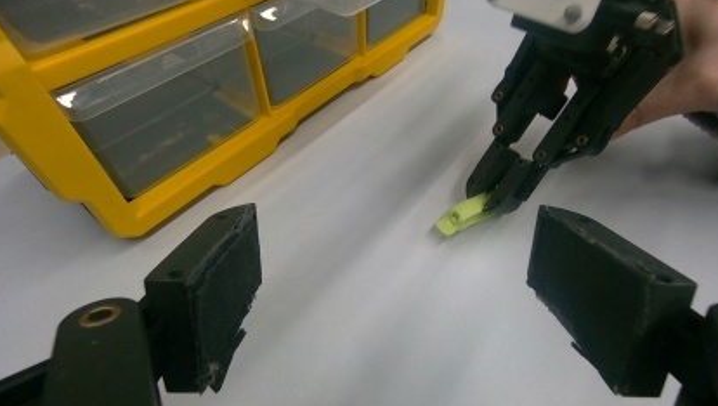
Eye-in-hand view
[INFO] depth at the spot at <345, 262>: 24.2 cm.
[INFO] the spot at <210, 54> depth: 22.8 cm.
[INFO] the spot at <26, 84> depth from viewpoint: 16.4 cm.
